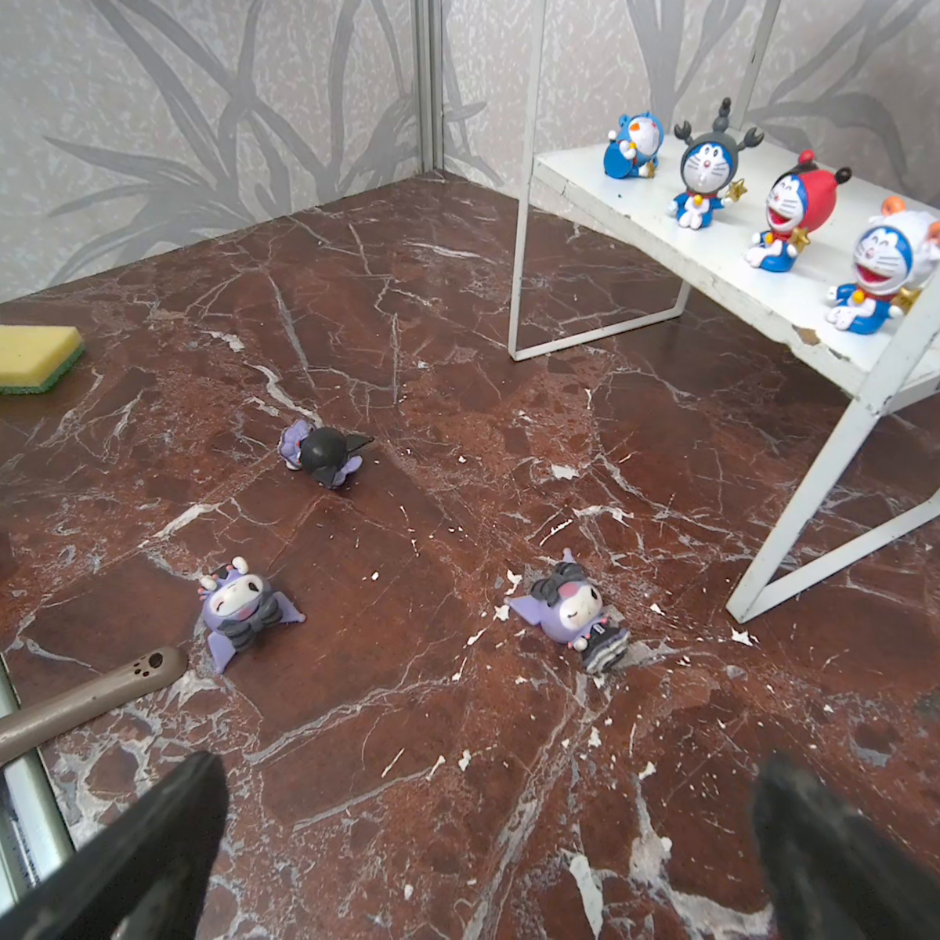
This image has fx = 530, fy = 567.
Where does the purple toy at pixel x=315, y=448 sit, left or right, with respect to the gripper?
left
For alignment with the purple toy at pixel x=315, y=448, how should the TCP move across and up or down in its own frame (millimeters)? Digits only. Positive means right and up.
(-112, -64)
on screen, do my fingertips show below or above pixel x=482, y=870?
above
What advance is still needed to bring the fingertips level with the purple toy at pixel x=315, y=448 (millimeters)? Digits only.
278
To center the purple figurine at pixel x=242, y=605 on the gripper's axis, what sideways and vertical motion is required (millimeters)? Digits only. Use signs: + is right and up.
(-126, -101)
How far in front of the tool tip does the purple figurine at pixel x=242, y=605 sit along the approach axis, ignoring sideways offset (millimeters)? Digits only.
166
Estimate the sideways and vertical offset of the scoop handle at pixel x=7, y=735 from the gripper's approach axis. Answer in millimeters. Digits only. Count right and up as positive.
(-229, -136)
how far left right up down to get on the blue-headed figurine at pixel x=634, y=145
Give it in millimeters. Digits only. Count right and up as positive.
(105, 111)
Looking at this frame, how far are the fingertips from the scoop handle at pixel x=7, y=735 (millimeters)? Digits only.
291
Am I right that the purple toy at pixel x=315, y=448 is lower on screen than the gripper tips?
no
